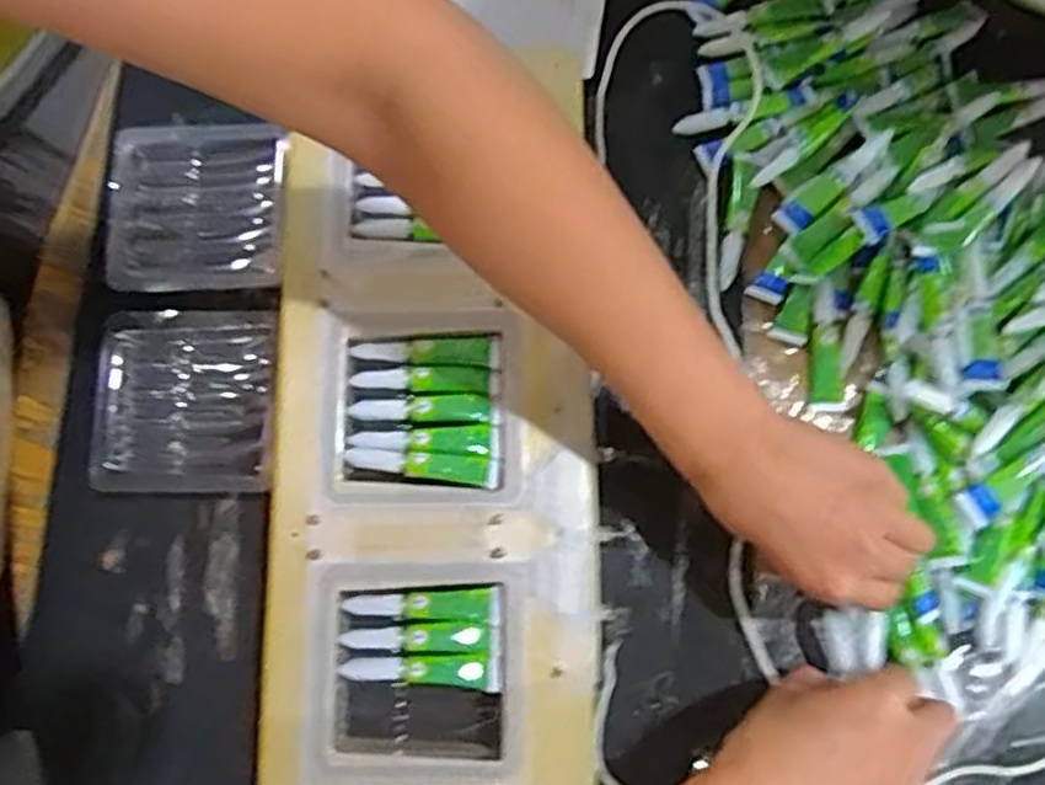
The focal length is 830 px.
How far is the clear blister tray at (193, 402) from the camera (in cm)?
48.2
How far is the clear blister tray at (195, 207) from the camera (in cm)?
49.7
